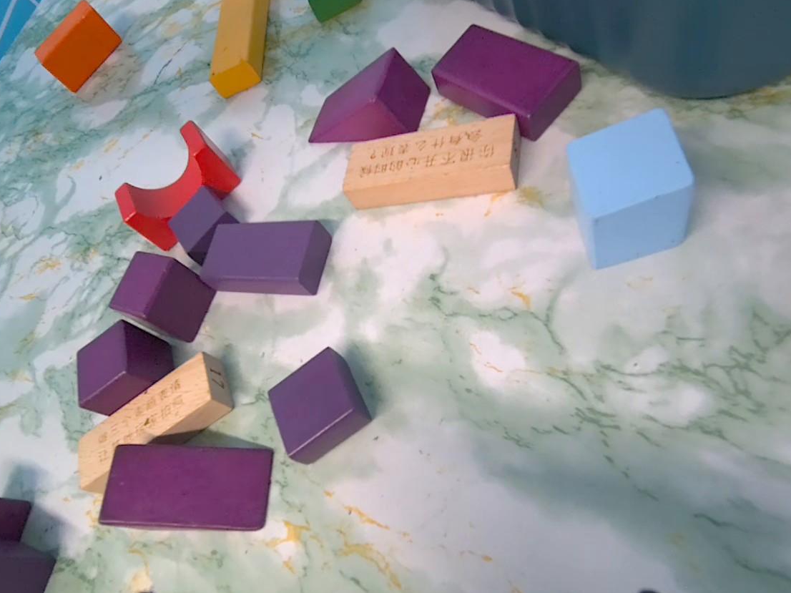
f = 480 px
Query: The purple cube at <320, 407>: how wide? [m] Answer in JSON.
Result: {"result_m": 0.034}
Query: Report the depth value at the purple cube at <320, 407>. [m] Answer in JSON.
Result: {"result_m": 0.177}
